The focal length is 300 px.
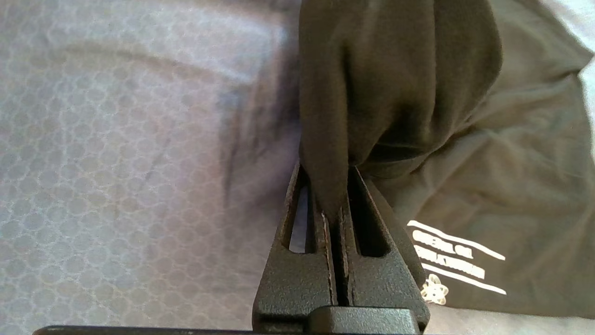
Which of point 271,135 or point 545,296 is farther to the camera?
point 545,296

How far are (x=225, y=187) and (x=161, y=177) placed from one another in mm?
30

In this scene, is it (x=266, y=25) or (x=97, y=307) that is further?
(x=266, y=25)

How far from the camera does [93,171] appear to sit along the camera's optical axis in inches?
5.14

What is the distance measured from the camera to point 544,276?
0.238 m

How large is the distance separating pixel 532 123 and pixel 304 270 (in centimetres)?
27.6

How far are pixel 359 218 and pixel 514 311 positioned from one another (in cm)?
20.3

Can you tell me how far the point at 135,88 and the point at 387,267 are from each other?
0.449 ft

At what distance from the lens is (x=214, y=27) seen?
0.166 m

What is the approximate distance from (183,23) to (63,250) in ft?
0.403

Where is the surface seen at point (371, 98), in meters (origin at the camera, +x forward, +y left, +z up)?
(0.112, -0.027, 0.027)

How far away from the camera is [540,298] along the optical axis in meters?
0.233

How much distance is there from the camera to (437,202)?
0.660ft

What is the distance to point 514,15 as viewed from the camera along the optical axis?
0.297m

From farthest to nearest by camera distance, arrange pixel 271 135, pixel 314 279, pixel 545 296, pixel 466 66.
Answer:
pixel 545 296 → pixel 271 135 → pixel 466 66 → pixel 314 279

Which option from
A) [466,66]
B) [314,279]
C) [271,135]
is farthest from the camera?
[271,135]

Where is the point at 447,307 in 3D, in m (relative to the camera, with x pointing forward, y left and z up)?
(0.195, -0.096, -0.088)

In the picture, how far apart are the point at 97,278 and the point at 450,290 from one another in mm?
197

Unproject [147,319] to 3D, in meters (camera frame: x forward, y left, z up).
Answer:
(0.128, 0.065, -0.063)

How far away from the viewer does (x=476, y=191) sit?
0.215 metres

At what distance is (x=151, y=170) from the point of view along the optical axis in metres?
0.139

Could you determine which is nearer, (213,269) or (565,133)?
(213,269)

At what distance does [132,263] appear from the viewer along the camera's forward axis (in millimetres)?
129
